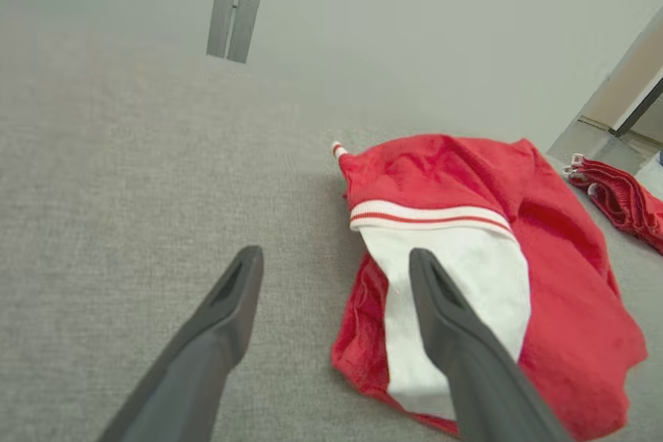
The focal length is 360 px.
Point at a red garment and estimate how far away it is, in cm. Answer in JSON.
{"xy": [633, 209], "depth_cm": 42.6}
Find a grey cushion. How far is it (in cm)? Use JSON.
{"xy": [77, 160], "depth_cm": 19.7}
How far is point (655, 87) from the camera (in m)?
3.14
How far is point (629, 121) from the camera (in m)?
3.34
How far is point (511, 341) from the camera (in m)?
0.16
